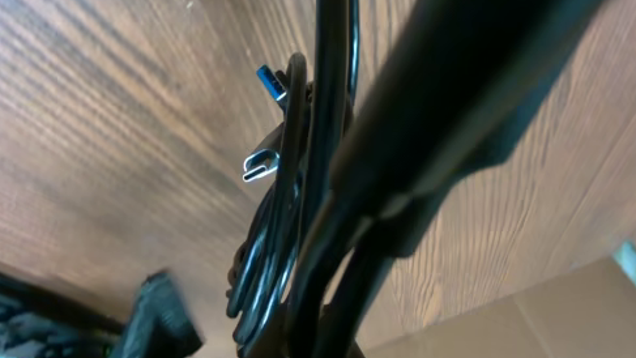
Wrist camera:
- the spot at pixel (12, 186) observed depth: 264 mm
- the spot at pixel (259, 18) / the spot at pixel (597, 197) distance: 553 mm
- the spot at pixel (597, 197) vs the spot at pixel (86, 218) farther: the spot at pixel (597, 197)
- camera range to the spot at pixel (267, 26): 230 mm
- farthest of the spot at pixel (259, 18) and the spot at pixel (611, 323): the spot at pixel (611, 323)
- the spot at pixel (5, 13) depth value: 186 mm
